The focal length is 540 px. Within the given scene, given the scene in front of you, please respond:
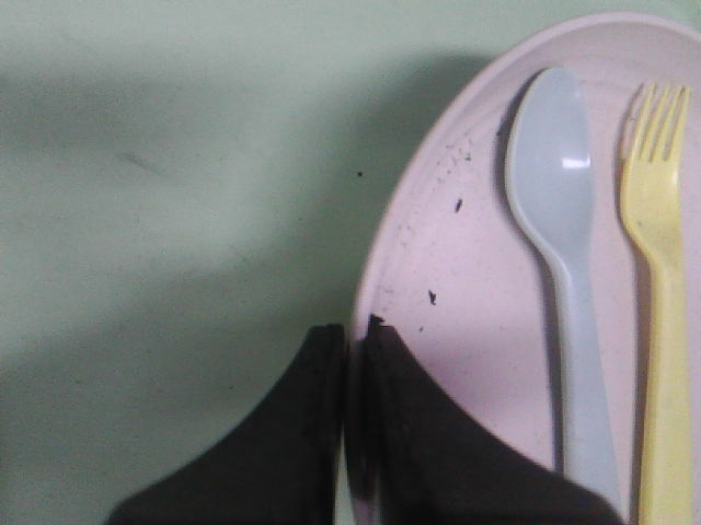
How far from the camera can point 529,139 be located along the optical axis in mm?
168

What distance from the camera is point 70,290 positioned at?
14.5 cm

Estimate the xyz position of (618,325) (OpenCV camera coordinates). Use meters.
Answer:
(0.095, 0.031, 0.193)

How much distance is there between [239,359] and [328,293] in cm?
3.5

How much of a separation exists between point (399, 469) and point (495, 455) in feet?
0.042

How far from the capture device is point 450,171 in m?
0.156

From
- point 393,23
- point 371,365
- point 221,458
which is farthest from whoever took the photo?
point 393,23

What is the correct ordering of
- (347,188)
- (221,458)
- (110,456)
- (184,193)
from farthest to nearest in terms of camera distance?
1. (347,188)
2. (184,193)
3. (110,456)
4. (221,458)

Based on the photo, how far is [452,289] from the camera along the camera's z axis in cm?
15.7

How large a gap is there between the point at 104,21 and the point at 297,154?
69 millimetres

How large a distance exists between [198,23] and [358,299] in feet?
0.367

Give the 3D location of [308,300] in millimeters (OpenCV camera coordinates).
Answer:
(-14, 20, 174)

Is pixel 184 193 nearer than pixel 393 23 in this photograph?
Yes

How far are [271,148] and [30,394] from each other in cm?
9.7

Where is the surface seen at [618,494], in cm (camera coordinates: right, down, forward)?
(9.2, 8.9, 18.7)

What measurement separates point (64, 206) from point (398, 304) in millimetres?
95

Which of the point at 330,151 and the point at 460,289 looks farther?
the point at 330,151

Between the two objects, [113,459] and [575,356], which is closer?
[113,459]

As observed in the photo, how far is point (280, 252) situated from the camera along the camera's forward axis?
0.568 feet

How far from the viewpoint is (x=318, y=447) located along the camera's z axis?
0.071m

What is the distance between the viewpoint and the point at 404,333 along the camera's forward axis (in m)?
0.146

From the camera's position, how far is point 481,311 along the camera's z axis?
0.163 m

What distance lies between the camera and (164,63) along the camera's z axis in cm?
16.8
